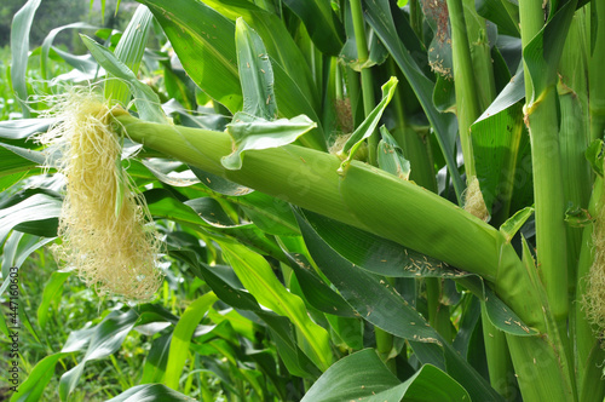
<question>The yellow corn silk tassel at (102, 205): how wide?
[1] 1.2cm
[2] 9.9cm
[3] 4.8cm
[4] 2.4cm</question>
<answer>3</answer>
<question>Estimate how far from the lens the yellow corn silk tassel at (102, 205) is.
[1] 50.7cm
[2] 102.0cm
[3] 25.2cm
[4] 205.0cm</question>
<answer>1</answer>
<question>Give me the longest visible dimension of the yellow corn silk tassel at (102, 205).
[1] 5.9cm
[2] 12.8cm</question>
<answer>2</answer>
